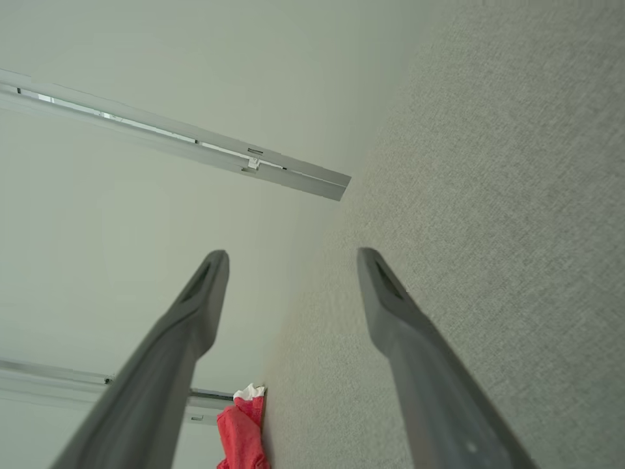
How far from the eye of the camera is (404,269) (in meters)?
0.271

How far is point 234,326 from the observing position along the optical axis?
1087 mm

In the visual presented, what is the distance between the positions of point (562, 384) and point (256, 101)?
673 mm

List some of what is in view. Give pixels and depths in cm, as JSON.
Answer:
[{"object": "garment", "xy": [243, 430], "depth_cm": 49.0}]

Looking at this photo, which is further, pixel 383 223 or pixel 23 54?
pixel 23 54

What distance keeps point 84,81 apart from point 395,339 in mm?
803

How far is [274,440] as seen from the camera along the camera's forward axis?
18.39 inches

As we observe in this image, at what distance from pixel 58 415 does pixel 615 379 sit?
4.963 feet

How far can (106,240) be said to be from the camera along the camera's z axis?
0.838 m

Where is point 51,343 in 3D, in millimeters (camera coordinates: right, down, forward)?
(-936, 395, 1057)

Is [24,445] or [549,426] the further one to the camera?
[24,445]

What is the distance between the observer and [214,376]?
1244 mm

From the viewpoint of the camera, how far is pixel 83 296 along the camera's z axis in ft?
3.102

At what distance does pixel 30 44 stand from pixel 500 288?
0.861 metres

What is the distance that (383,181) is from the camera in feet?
1.145

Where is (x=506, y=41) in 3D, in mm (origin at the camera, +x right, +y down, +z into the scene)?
(134, -134, 230)

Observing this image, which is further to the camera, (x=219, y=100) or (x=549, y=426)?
(x=219, y=100)

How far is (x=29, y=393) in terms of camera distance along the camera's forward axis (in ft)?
3.571
